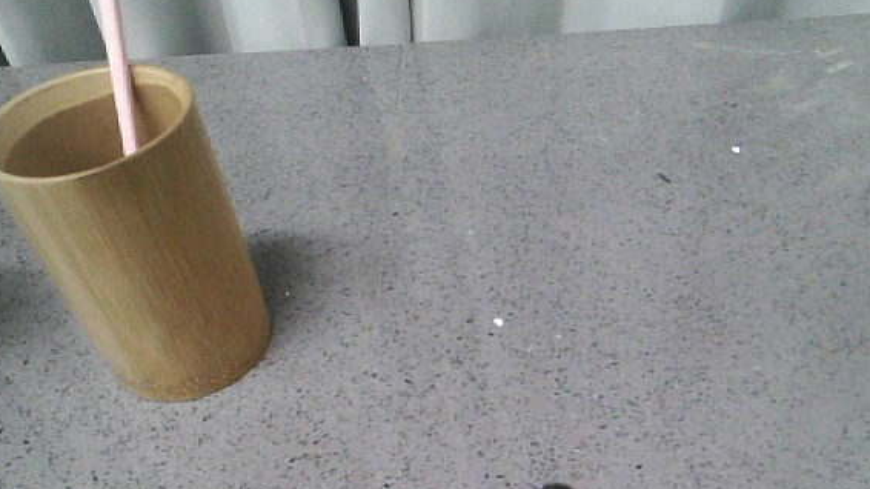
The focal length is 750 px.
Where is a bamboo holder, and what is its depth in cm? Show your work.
Position in the image: (132, 245)
Edges: (61, 78), (217, 390)
Size in the image = sqrt((217 - 61)^2 + (390 - 78)^2) = 349 px
Physical size: about 14.7 cm
Distance = focal length * physical size / size in the image = 750 * 14.7 / 349 = 31.6 cm
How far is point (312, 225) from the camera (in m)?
0.446
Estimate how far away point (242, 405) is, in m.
0.356
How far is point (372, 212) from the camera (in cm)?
45.0
